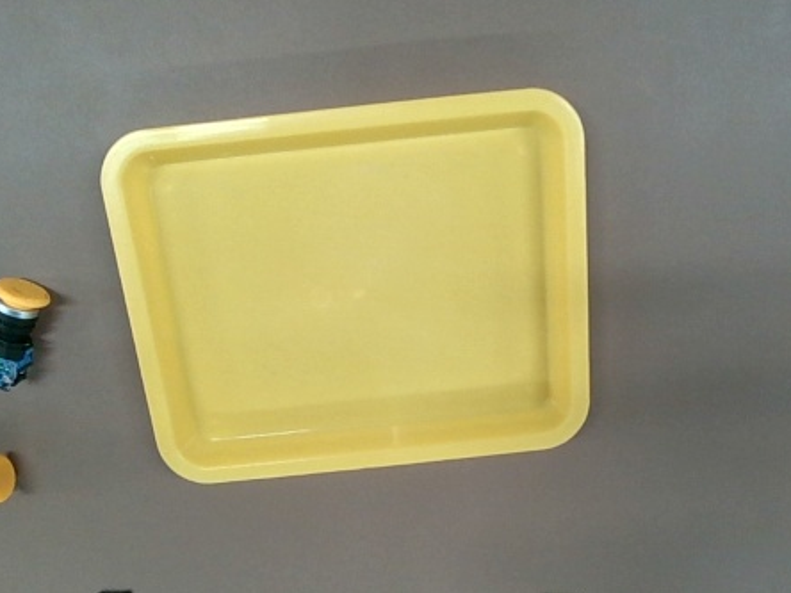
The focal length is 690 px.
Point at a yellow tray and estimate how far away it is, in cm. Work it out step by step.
Pixel: (373, 287)
Edges: (128, 312), (589, 263)
Apparent size = √((589 − 128)² + (312 − 263)²) = 464 px
Actual size ≈ 33.5 cm
Depth = focal length × actual size ÷ apparent size = 690 × 33.5 ÷ 464 = 49.8 cm
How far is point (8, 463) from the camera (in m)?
0.547
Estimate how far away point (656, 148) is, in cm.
49.8
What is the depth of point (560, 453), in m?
0.566
